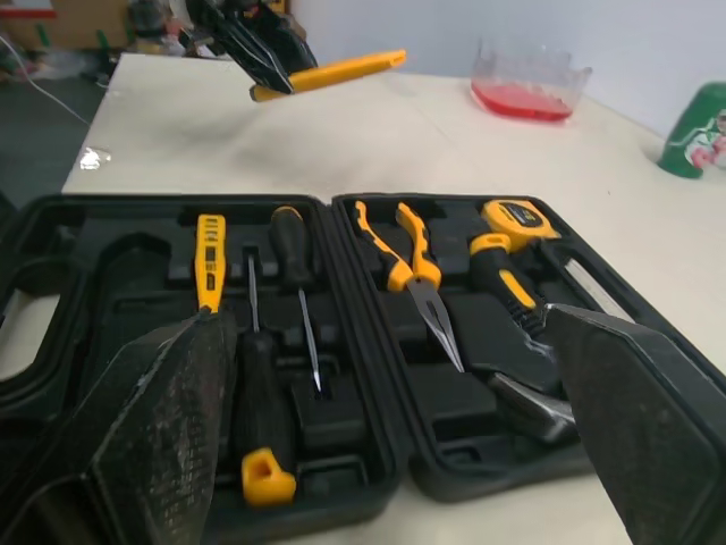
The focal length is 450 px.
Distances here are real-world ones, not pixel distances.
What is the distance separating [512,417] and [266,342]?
127 millimetres

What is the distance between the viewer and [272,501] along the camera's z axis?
16.7cm

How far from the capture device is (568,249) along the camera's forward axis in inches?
13.10

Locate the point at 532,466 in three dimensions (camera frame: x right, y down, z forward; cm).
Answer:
(7.0, 7.9, 18.3)

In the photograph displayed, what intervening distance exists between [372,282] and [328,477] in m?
0.114

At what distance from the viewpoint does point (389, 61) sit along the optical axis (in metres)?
0.348

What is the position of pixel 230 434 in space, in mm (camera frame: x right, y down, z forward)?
(-56, 68, 189)

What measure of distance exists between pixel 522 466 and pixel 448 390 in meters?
0.046

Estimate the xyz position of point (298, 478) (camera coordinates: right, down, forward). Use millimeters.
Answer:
(-26, 85, 185)

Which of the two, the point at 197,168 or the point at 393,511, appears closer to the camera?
the point at 393,511

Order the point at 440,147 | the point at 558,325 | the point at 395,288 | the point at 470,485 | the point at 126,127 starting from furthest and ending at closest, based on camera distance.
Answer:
the point at 440,147 → the point at 126,127 → the point at 395,288 → the point at 470,485 → the point at 558,325

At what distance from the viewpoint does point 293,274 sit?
0.271 meters

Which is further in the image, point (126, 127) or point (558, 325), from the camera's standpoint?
point (126, 127)

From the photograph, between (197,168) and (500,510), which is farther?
(197,168)

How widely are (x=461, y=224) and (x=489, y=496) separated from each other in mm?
200

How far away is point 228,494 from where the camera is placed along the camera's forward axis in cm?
17.9

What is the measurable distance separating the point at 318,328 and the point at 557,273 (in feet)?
0.564

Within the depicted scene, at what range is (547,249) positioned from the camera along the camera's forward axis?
31.9cm

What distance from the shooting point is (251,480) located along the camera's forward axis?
0.561 ft

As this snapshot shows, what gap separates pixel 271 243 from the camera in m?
0.297

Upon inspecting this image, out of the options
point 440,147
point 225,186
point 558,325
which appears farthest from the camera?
point 440,147

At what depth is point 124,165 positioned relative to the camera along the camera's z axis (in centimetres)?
39.9

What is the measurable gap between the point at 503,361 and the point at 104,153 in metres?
0.394
